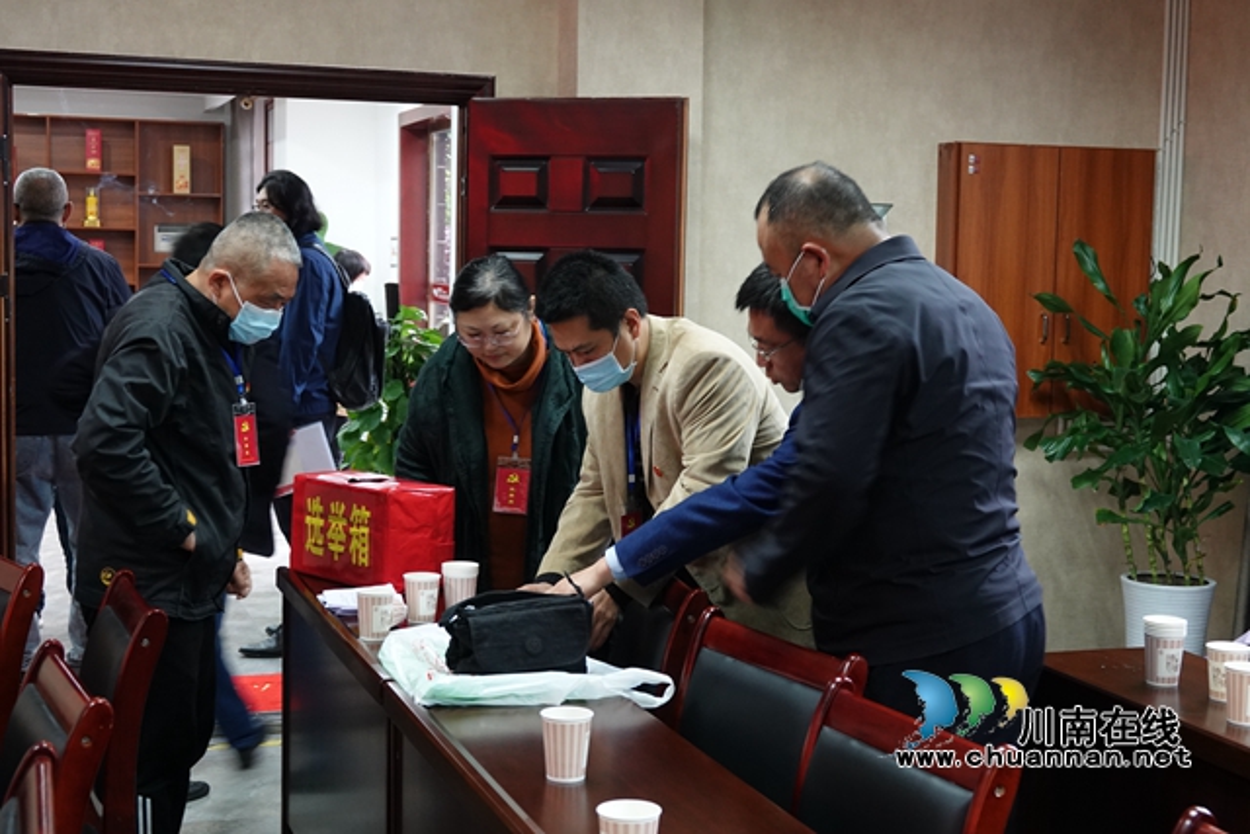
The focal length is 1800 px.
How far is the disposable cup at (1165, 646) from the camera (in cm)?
319.2
